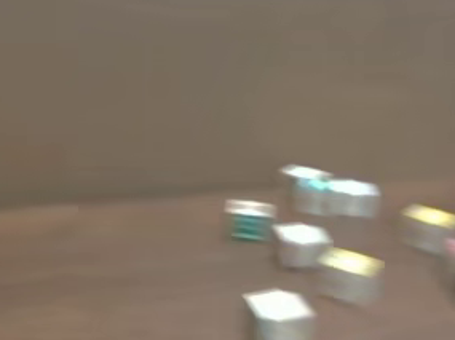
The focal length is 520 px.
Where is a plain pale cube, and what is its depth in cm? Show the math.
Location: (281, 310)
Opposite edges: (255, 321), (314, 314)
Size in the image = sqrt((314 - 255)^2 + (321 - 314)^2) = 59 px
Physical size: about 4.2 cm
Distance from the camera = focal length * physical size / size in the image = 520 * 4.2 / 59 = 37.0 cm
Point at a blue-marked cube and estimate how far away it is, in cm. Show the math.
Location: (249, 213)
Opposite edges: (229, 220), (273, 220)
Size in the image = 273 - 229 = 44 px
Physical size: about 4.4 cm
Distance from the camera = focal length * physical size / size in the image = 520 * 4.4 / 44 = 52.0 cm
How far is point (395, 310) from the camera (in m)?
0.414
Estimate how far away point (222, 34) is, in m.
0.563
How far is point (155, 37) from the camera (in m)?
0.560
